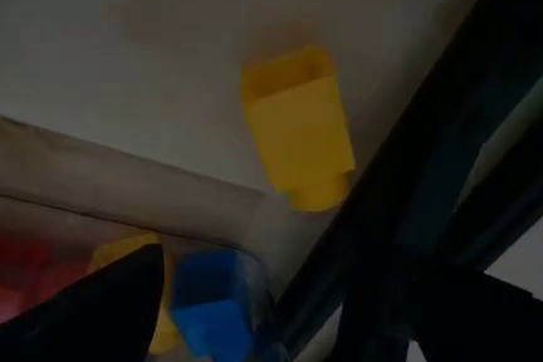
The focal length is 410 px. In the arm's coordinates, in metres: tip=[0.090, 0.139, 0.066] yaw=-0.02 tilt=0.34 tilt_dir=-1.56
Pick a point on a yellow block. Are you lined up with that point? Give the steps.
Yellow block: pixel (301, 126)
Where the gripper would land: (274, 162)
Offset right in the image: about 0.009 m
Offset up in the image: about 0.015 m
Image right, in the arm's axes = (cos(yaw), sin(yaw)) = (cos(-0.02), sin(-0.02)) = (1.000, -0.020)
Image up, in the arm's axes = (-sin(yaw), cos(yaw)) = (0.020, 1.000)
Move = offset right * image right + offset up * image up = 0.009 * (1.000, -0.020) + 0.015 * (0.020, 1.000) = (0.009, 0.015) m
Goal = tip + move = (0.090, 0.139) + (0.009, 0.015) = (0.099, 0.154) m
Length of the move = sqrt(0.009^2 + 0.015^2) = 0.017 m
Lined up (within 0.02 m)? 0.017 < 0.02, so yes
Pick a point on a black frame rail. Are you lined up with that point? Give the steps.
Black frame rail: pixel (443, 151)
Where the gripper would land: (274, 162)
Offset right in the image: about 0.061 m
Offset up in the image: about 0.001 m
Image right, in the arm's axes = (cos(yaw), sin(yaw)) = (cos(-0.02), sin(-0.02)) = (1.000, -0.020)
Image up, in the arm's axes = (-sin(yaw), cos(yaw)) = (0.020, 1.000)
Move = offset right * image right + offset up * image up = 0.061 * (1.000, -0.020) + 0.001 * (0.020, 1.000) = (0.061, 0.000) m
Goal = tip + move = (0.090, 0.139) + (0.061, 0.000) = (0.151, 0.139) m
Length of the move = sqrt(0.061^2 + 0.000^2) = 0.061 m
Lined up (within 0.02 m)? 0.061 >= 0.02, so no
